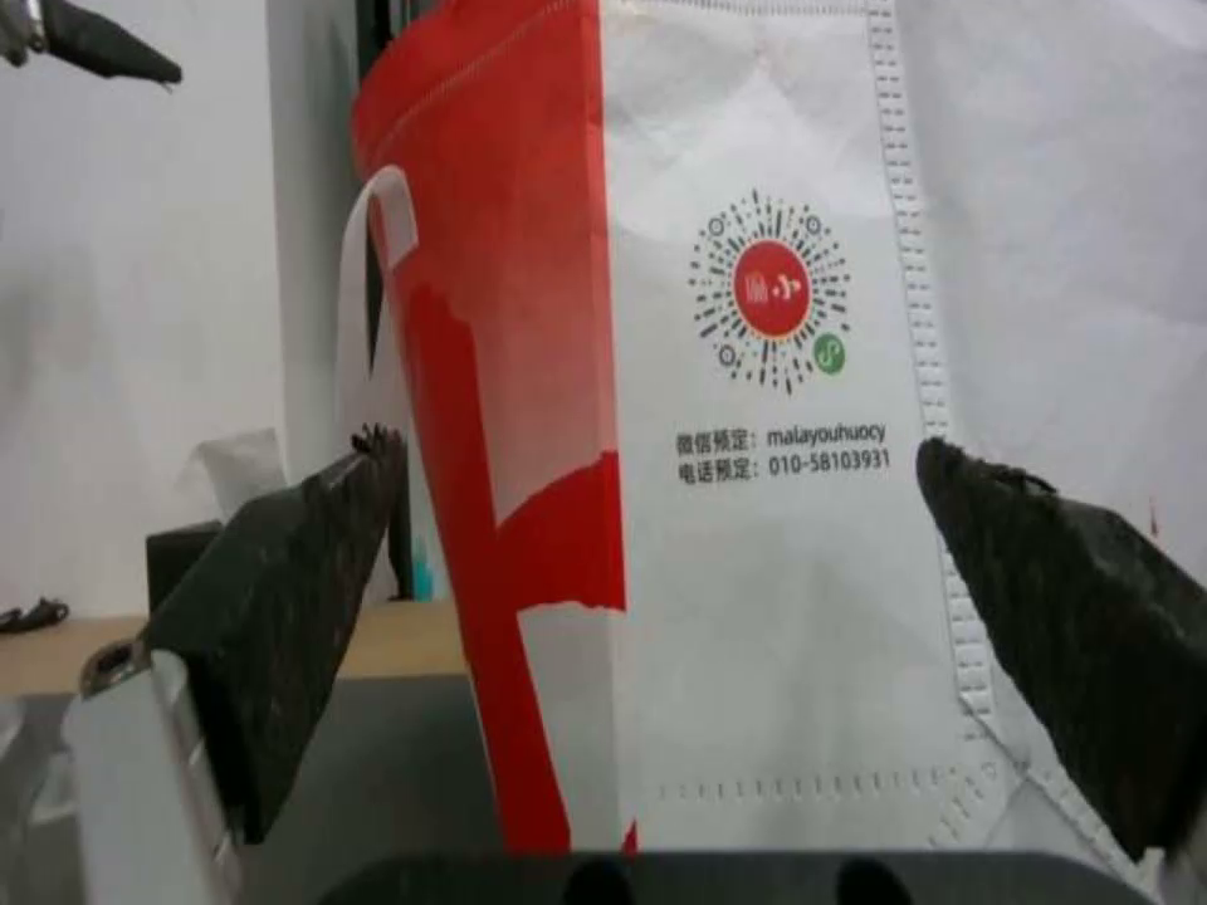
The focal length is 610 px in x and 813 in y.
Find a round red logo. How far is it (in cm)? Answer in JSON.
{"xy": [773, 290], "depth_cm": 17.7}
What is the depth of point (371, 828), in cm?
35.7
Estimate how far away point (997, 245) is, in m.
0.18
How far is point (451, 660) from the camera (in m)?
0.60
